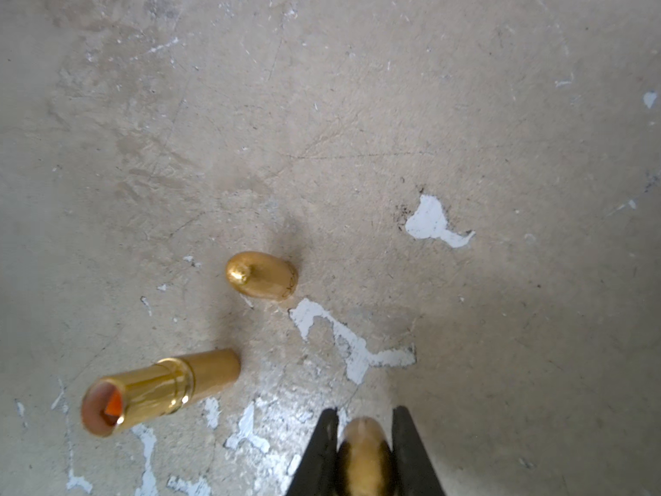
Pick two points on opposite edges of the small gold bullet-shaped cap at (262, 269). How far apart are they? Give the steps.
True span ≈ 1.8 cm
Edge pixels: (257, 297), (265, 253)
Span in pixels = √((265 − 257)² + (297 − 253)²) = 45 px
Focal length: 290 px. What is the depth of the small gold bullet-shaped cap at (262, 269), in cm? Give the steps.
Depth = focal length × true span / span in pixels = 290 × 1.8 / 45 = 11.6 cm
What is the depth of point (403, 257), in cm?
13.9
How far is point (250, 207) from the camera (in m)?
0.16
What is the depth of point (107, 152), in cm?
17.8
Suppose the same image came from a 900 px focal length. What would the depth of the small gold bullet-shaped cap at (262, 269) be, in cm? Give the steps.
Depth = focal length × true span / span in pixels = 900 × 1.8 / 45 = 36.0 cm
